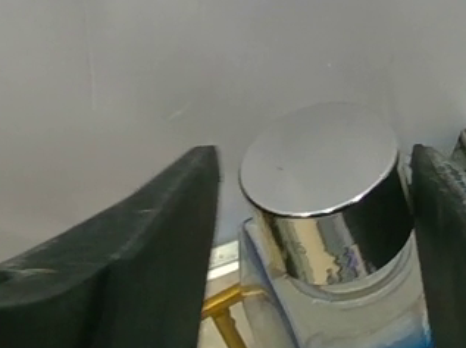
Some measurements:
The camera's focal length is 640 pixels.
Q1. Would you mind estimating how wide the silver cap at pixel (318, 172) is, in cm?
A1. Roughly 3.0 cm

